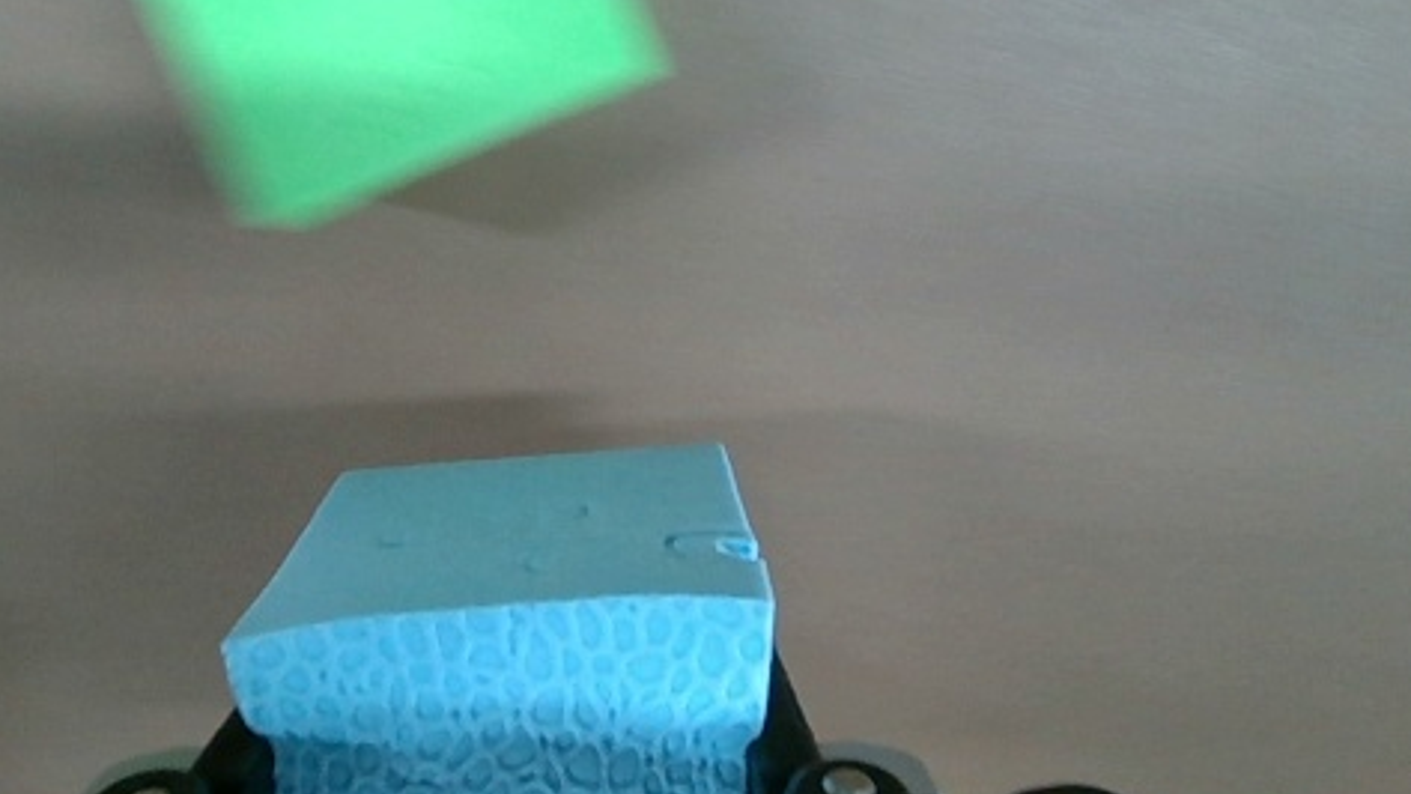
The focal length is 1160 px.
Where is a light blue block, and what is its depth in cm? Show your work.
Position in the image: (499, 664)
Endpoints: (244, 713), (766, 704)
Apparent span = sqrt((766 - 244)^2 + (713 - 704)^2) = 522 px
True span: about 5.8 cm
Distance = focal length * true span / apparent span = 1160 * 5.8 / 522 = 12.9 cm
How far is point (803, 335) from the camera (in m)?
0.227
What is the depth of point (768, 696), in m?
0.132
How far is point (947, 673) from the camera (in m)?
0.238
